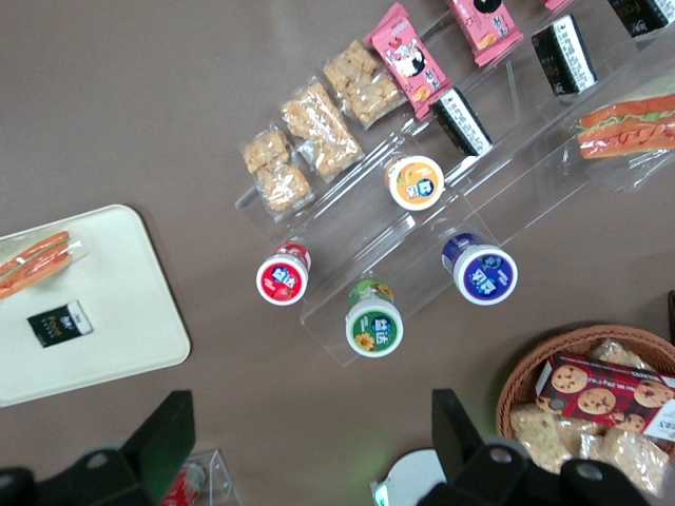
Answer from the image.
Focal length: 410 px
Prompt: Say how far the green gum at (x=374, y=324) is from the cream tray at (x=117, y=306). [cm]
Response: 46.1

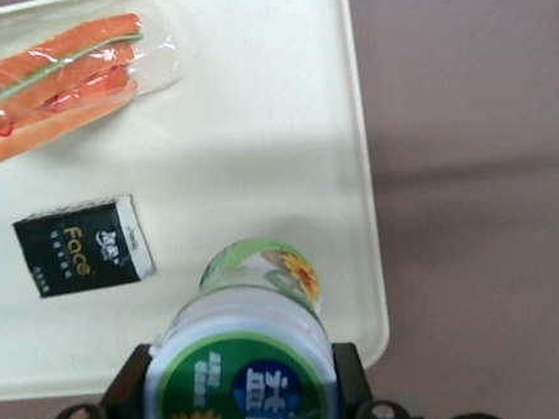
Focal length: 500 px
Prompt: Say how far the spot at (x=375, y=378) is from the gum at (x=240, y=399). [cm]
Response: 23.8

